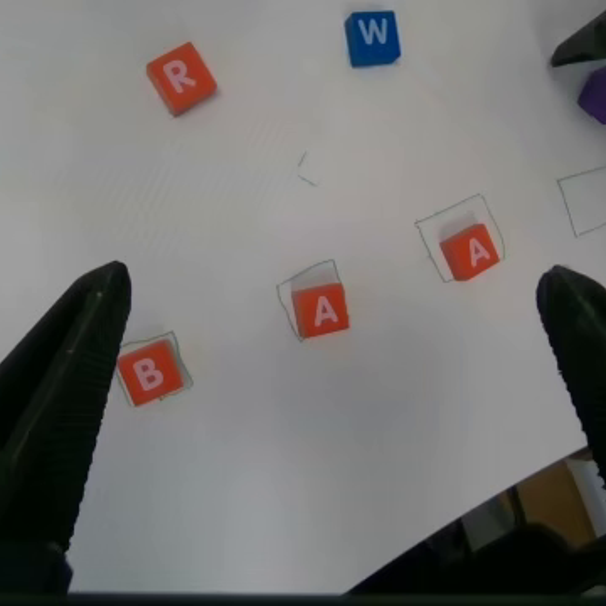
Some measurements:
Input: From what you can see, is the block at 180,74 narrow enough to fit between fingers opened to 0.02 m?
a) Yes
b) No
Output: b) No
Input: Which lateral direction should the block at 180,74 be displaced in so that it is horizontally centred in the frame, the camera remaining stationary?
a) right
b) left
Output: a) right
